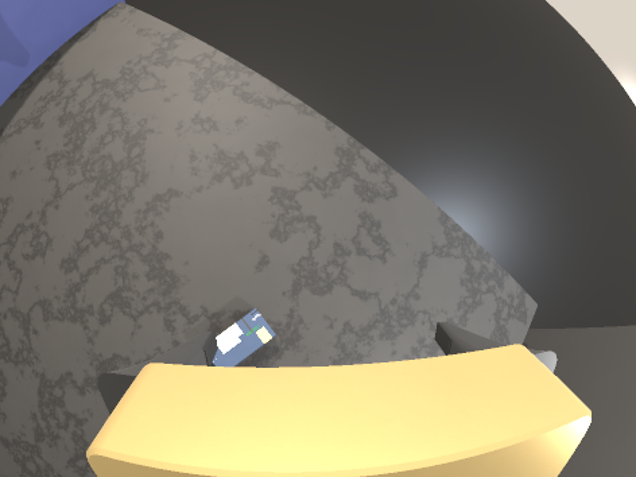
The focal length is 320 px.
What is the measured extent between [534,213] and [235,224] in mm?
1509

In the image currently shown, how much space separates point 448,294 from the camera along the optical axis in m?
0.45

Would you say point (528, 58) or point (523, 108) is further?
point (528, 58)

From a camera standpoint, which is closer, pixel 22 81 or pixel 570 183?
pixel 22 81

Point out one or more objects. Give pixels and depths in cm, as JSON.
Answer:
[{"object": "box", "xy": [241, 340], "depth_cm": 35.5}]

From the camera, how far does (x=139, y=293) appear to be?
0.36m

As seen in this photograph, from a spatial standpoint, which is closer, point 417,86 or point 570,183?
point 417,86

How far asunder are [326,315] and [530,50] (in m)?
2.63

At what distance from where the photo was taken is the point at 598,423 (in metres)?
0.29

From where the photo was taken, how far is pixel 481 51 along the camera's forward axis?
156.5cm

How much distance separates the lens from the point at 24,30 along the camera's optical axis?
30.7 centimetres

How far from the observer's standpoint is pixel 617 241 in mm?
1518

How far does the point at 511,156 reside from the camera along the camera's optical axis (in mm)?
1379

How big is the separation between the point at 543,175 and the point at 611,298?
37.35 inches

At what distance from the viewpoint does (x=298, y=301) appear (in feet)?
1.32

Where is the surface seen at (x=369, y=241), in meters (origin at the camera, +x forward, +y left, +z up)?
(0.441, -0.073, -0.005)

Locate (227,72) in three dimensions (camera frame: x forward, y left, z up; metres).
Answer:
(0.460, 0.147, 0.276)

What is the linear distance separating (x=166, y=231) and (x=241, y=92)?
24.6 centimetres
